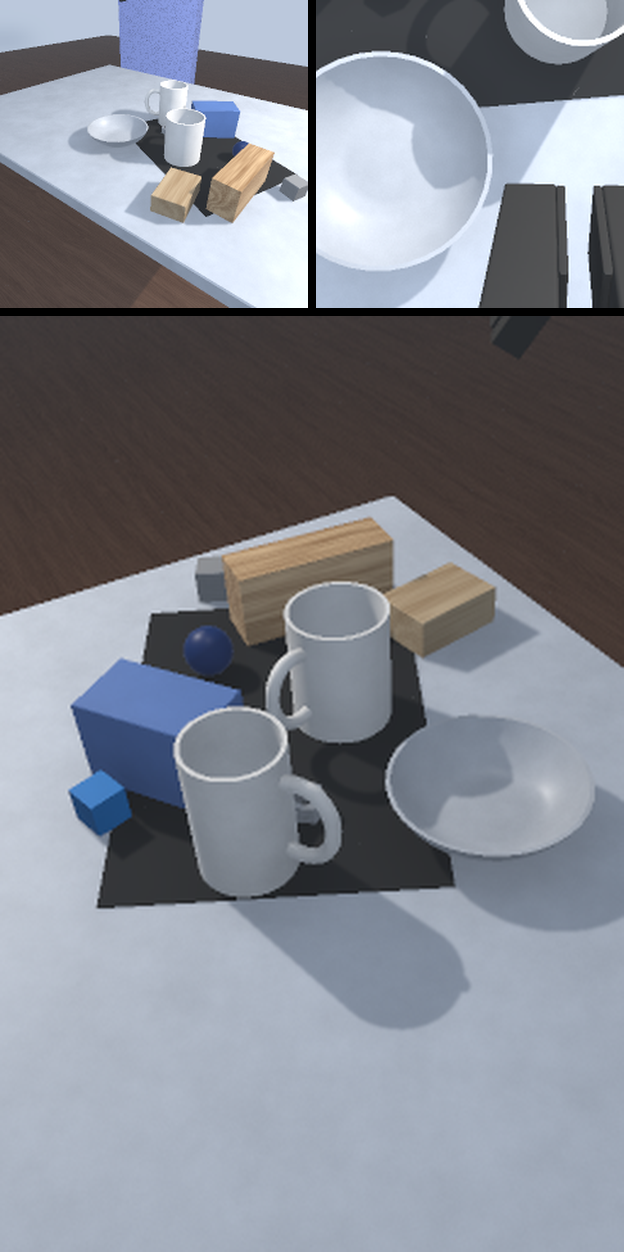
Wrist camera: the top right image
the bowl located at (380, 161) camera range = 39.0 cm.
point (446, 4) depth value = 38.9 cm.
sensor-to-point (618, 73) distance = 39.0 cm.
point (386, 162) depth estimate = 39.0 cm.
camera range to point (363, 145) = 39.0 cm.
camera range to point (334, 202) = 38.7 cm.
